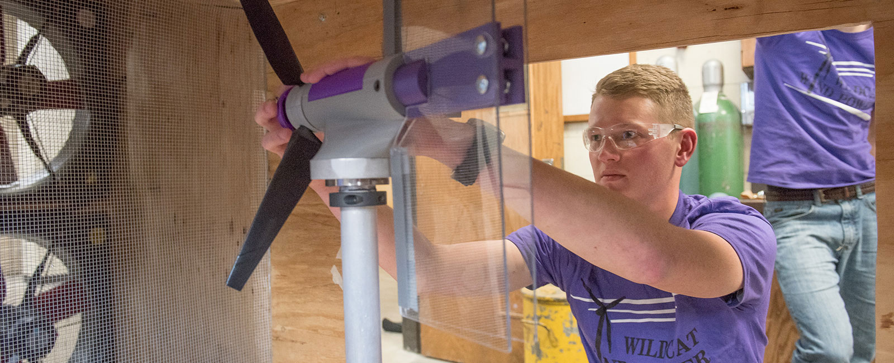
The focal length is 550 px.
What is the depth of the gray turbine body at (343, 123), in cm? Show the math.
Edges: (387, 57), (386, 178)
Physical size ≈ 10.9 cm
Apparent size = √((387 - 386)² + (178 - 57)²) = 121 px
Depth = focal length × physical size / apparent size = 550 × 10.9 / 121 = 49.5 cm
